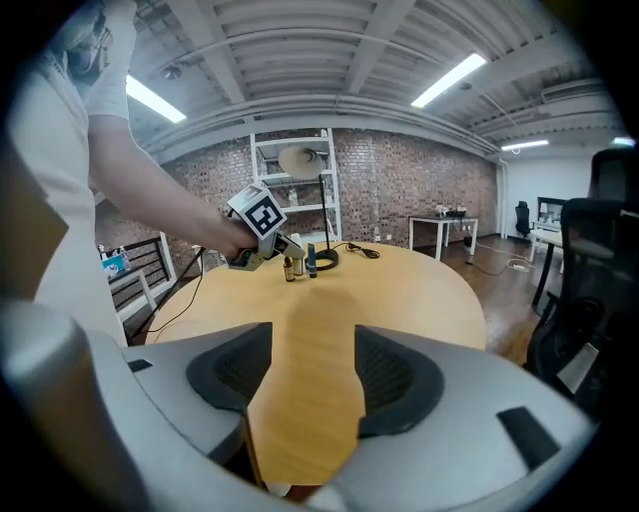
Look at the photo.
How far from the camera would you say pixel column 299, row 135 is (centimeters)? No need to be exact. 215cm, roughly.
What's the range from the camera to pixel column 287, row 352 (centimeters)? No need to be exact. Pixel column 287, row 352 sits about 22cm away.
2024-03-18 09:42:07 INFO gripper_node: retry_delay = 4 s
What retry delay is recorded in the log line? 4 s
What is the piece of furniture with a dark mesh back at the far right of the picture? A black office chair.
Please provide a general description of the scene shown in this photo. The photo shows an indoor workspace with a brick wall, a white ceiling with exposed beams, and bright strip lights. A round wooden table stands in front of the gripper, holding a lamp and a few small bottles. At the left, a person in a white top reaches over the table with a device bearing a black-and-white square marker.
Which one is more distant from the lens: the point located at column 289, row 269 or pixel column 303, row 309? The point located at column 289, row 269 lies farther out.
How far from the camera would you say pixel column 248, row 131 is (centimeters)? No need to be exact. 202cm or so.
